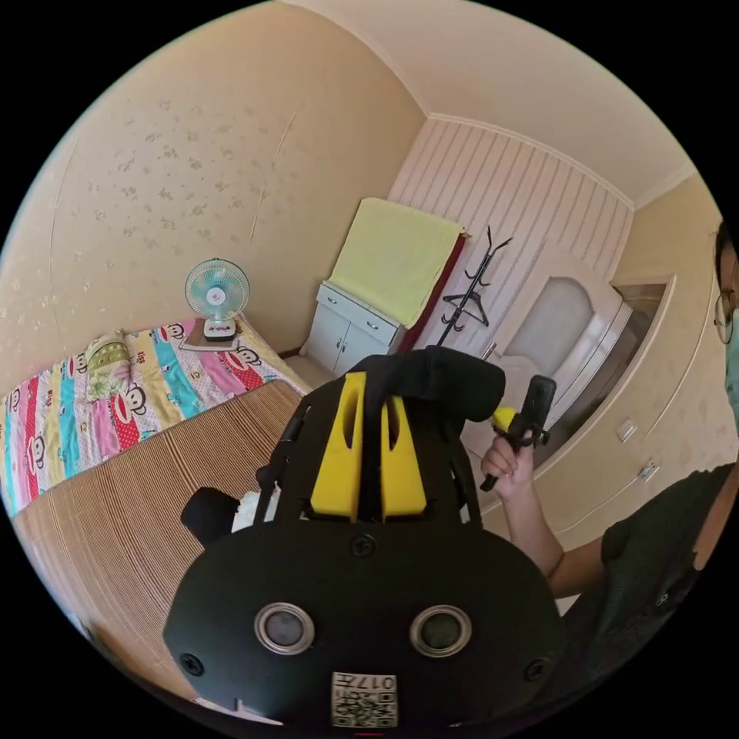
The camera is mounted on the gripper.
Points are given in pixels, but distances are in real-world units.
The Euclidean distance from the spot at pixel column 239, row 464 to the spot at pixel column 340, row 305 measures 1.71m.
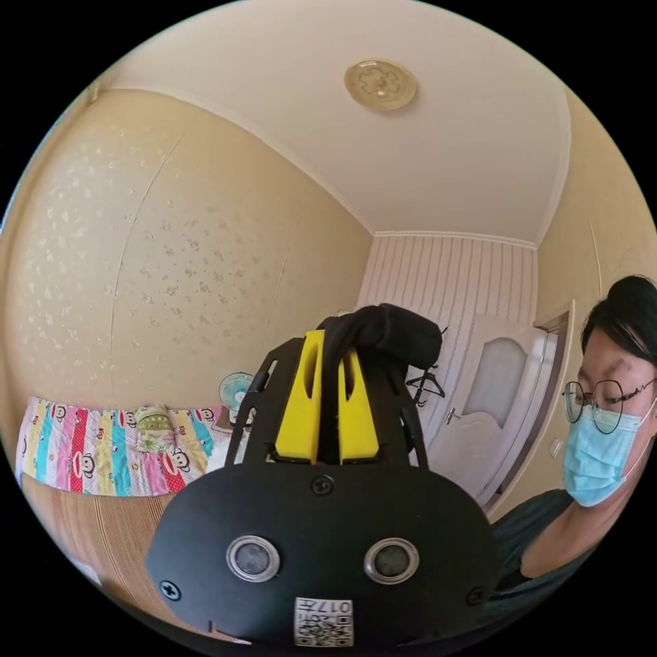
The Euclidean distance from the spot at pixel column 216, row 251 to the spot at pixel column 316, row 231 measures 1.15m.
